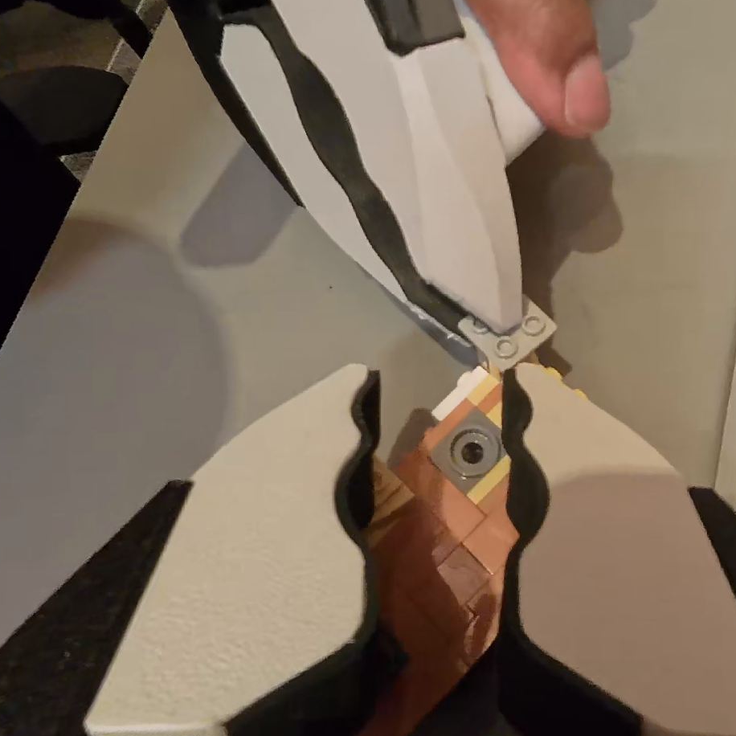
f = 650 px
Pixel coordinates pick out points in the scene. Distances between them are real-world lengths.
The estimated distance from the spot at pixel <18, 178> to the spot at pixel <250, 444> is twenty-eight centimetres.
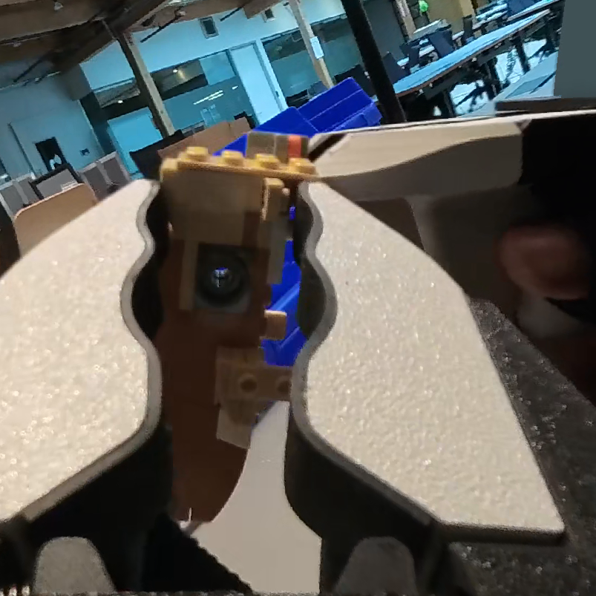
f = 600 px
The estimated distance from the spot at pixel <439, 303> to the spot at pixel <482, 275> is seven centimetres.
